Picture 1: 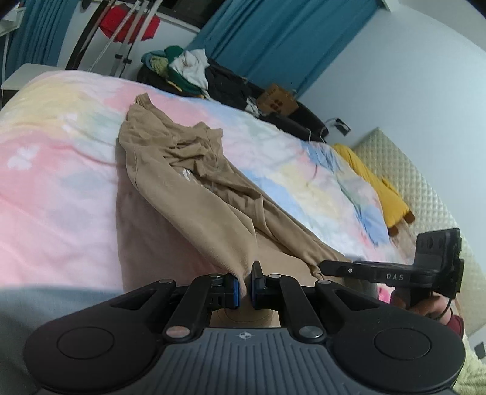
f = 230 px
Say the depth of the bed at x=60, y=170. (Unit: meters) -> 0.294 m
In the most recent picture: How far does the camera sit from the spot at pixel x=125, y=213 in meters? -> 0.332 m
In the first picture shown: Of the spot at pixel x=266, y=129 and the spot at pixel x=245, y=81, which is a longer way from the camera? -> the spot at pixel x=245, y=81
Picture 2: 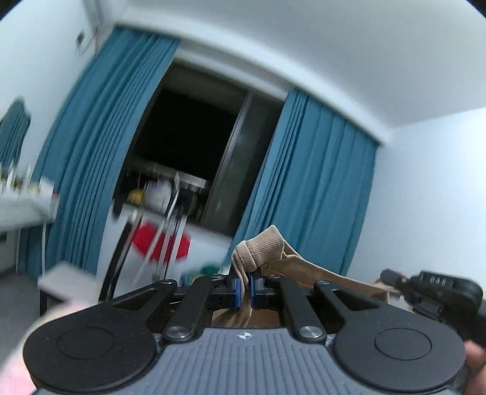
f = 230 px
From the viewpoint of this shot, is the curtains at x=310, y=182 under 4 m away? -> yes
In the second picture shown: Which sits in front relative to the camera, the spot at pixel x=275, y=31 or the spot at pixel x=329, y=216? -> the spot at pixel x=275, y=31
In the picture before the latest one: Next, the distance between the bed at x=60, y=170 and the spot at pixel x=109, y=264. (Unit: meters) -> 0.199 m
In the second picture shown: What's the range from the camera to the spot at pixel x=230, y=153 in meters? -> 1.987 m
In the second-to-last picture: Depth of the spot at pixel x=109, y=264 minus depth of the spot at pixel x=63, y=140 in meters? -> -0.061 m
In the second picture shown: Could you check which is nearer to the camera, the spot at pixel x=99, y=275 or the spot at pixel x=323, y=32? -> the spot at pixel x=323, y=32
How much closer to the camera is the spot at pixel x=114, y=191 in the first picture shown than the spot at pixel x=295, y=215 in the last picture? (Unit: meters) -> 1.617 m
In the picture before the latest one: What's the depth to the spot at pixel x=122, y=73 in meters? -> 0.964 m
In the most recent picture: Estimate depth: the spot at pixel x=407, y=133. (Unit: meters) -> 1.796 m
